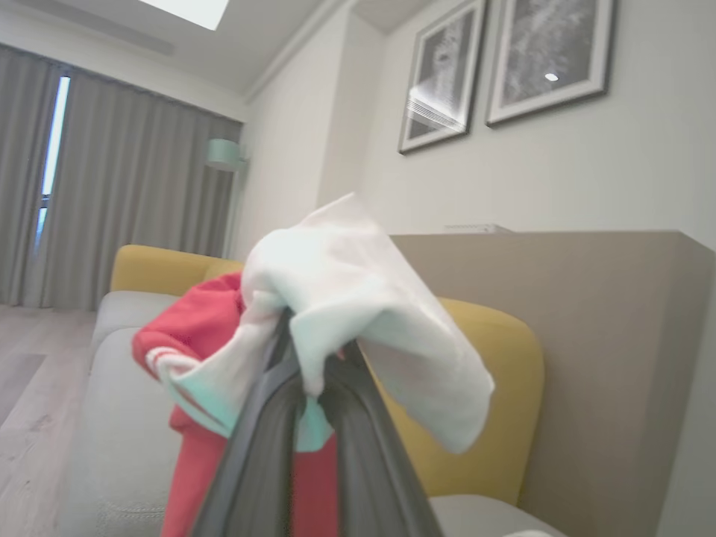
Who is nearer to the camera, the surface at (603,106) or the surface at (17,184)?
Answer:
The surface at (603,106).
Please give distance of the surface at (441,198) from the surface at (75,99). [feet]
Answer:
10.4 ft.
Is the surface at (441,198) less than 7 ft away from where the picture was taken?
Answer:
Yes.
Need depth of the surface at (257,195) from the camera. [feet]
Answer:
9.3 ft.
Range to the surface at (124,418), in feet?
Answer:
2.0 ft.
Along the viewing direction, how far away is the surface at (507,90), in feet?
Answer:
4.6 ft.
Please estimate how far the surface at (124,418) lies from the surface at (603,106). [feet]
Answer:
4.9 ft.
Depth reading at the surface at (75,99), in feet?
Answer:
9.1 ft.
